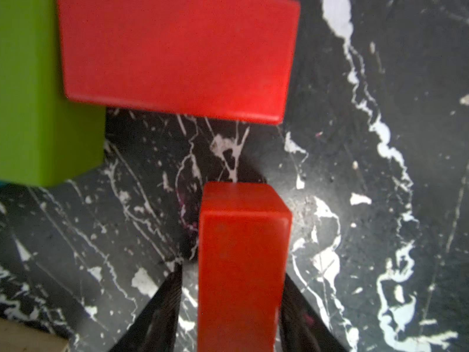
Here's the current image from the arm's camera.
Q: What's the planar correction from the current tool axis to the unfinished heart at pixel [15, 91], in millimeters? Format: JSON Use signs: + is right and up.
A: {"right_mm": -51, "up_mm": 83}
